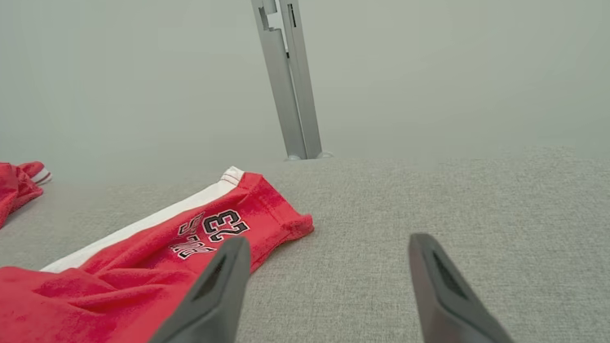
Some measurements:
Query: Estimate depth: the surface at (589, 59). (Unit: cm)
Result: Estimated at 62.2 centimeters.
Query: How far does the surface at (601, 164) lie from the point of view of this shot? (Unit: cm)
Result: Somewhere near 34.4 centimeters.
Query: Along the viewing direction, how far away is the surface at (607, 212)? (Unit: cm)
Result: Roughly 27.8 centimeters.
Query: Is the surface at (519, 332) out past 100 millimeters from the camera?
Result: Yes.
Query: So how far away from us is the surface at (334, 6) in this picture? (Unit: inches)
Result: 26.5 inches from the camera.
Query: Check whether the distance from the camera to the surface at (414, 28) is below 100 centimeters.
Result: Yes.
